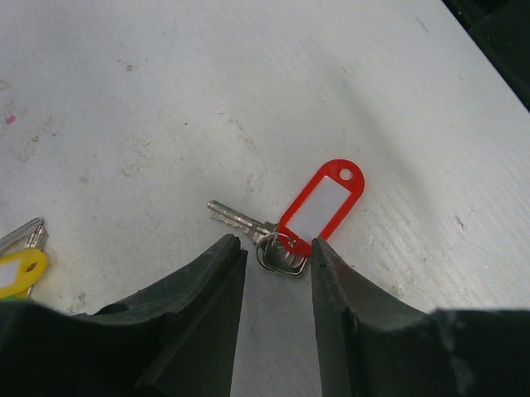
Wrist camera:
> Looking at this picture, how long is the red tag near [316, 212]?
The longest side of the red tag near [316, 212] is approximately 4.9 cm.
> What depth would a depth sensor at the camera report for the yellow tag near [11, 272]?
Seen from the camera, the yellow tag near [11, 272] lies at a depth of 16.7 cm.
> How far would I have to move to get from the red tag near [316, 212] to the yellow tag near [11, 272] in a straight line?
The 3D distance between the red tag near [316, 212] and the yellow tag near [11, 272] comes to 14.6 cm.
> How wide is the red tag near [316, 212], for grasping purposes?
To fit around the red tag near [316, 212], the fingers should spread 2.2 cm.
